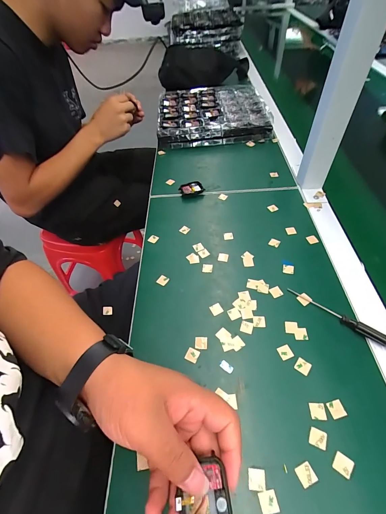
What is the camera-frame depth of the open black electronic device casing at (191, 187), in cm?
52.5
